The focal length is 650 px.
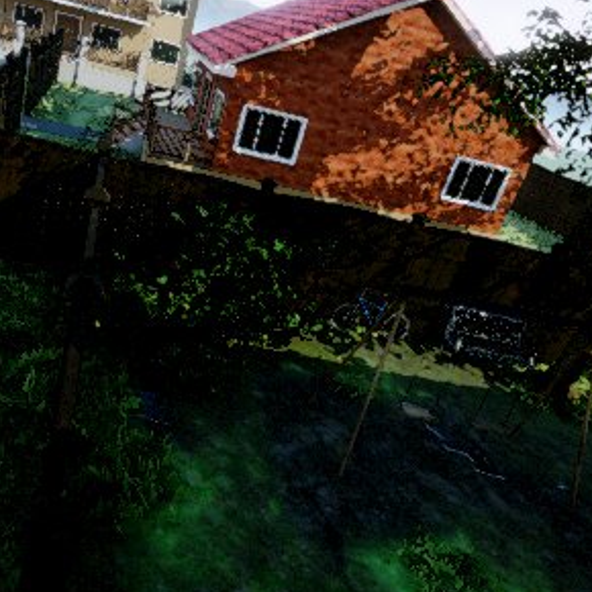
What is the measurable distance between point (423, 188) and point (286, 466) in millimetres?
15505

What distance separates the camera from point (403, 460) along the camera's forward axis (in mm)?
9596

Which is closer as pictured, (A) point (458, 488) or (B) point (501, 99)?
(A) point (458, 488)

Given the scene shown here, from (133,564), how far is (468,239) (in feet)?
32.0

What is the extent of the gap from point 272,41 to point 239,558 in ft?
52.4

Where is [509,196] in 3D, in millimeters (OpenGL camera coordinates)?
(6758, 3072, -23143)

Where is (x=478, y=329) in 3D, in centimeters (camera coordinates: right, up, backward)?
(375, -80, -1458)

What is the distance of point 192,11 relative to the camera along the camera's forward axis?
146 feet

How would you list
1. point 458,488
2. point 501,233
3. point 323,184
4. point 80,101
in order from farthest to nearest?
point 80,101 → point 501,233 → point 323,184 → point 458,488

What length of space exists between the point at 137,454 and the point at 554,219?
91.7 ft

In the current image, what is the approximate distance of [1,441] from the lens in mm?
7078

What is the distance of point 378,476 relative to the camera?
8989 mm

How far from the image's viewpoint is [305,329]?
1168 cm

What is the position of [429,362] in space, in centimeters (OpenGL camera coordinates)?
(253, -137, -1328)

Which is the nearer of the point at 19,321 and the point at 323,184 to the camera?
the point at 19,321

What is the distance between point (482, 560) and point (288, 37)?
1548 centimetres

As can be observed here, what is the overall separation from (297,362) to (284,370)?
464 mm

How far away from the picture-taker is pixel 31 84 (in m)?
23.9

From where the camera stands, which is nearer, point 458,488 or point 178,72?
point 458,488

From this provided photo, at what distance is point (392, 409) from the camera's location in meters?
10.9

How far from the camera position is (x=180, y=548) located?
6.40 meters

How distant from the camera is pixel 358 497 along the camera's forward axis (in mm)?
8377

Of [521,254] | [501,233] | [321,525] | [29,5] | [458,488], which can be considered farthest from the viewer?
[29,5]
